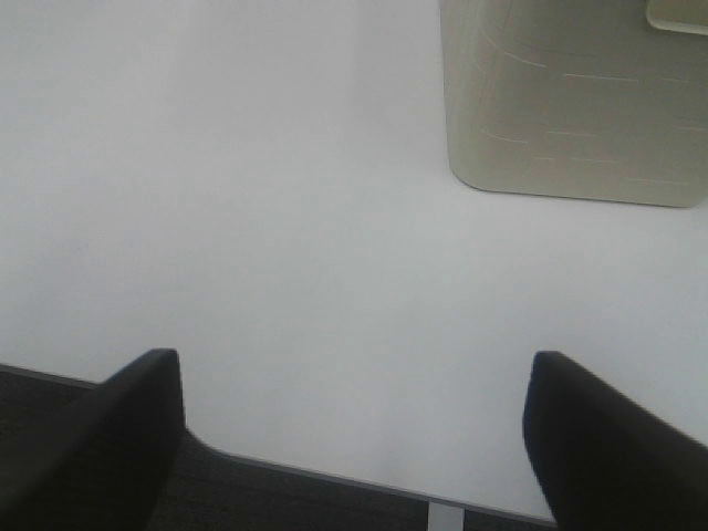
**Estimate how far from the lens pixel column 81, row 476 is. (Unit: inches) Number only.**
3.1

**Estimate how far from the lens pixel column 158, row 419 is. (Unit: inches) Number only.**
4.2

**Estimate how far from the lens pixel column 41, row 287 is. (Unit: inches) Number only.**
15.8

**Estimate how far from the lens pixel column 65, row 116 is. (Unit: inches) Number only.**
19.0

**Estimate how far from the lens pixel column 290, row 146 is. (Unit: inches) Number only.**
19.2

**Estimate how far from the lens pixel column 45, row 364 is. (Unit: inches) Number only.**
14.7

